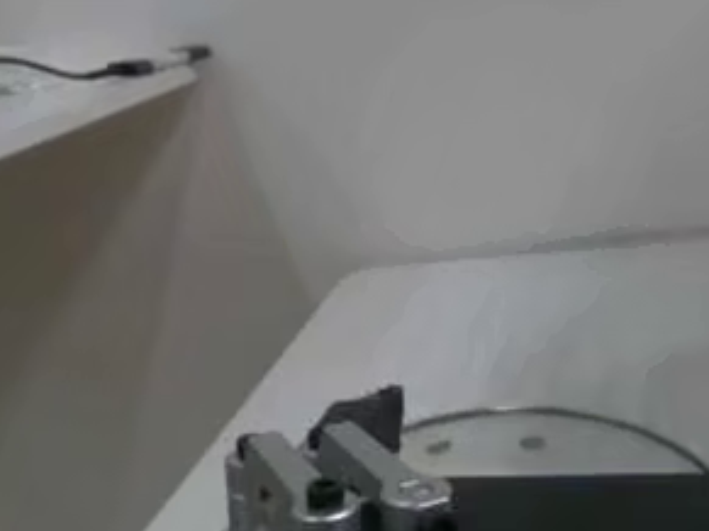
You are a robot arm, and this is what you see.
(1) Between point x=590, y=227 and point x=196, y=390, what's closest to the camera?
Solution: point x=590, y=227
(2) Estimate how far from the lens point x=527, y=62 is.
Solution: 635 mm
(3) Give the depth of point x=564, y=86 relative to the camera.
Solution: 633 mm
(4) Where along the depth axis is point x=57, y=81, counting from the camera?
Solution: 705 mm
